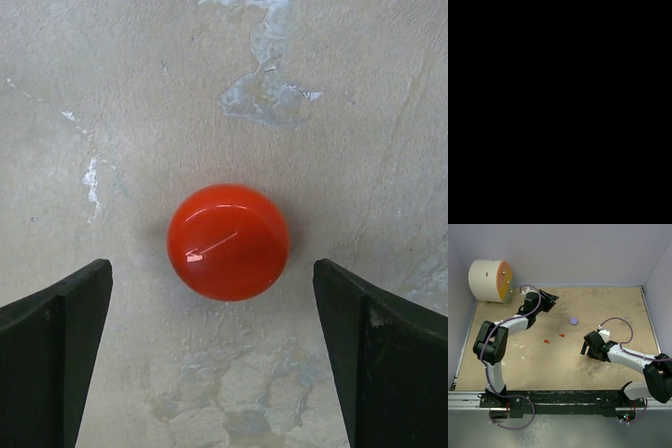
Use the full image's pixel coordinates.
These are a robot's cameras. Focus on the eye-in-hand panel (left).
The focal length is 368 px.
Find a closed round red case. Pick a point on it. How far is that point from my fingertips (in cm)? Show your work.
Where the fingertips would meet: pixel (212, 267), depth ≈ 15.0 cm
Closed round red case: pixel (228, 241), depth ≈ 13.8 cm
Ahead = object depth − fingertip depth = 13.8 − 15.0 = -1.2 cm
Right of the fingertips ≈ 0.6 cm
Down from the fingertips ≈ -1.1 cm
Distance = √(ahead² + right² + down²) = √((-1.2)² + 0.6² + (-1.1)²) = 1.7 cm
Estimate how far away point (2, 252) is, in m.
0.18
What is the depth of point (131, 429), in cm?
21.0
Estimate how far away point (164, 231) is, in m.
0.16
